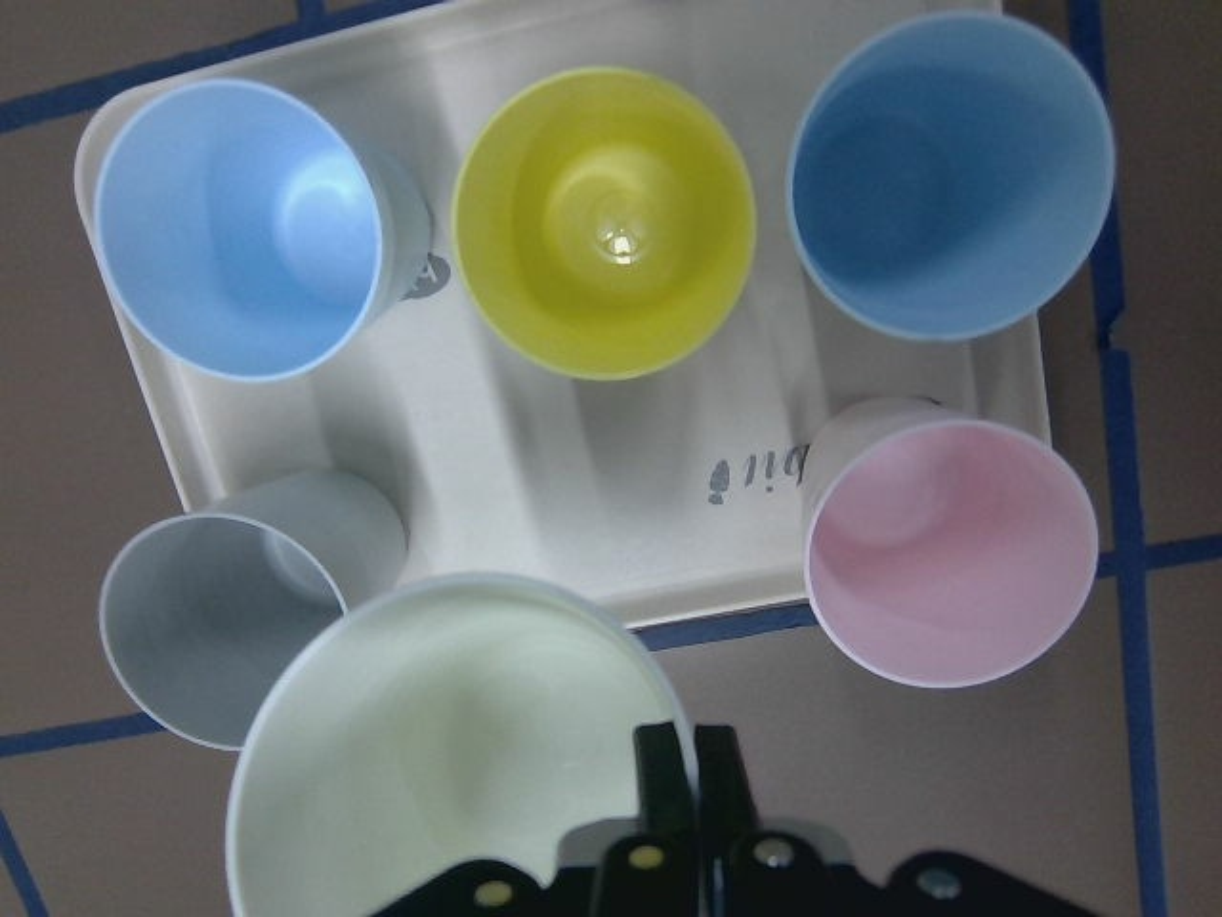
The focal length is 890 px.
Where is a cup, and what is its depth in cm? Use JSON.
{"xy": [218, 593], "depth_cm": 30.6}
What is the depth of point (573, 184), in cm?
29.1
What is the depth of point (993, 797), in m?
0.348
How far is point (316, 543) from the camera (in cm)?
25.7
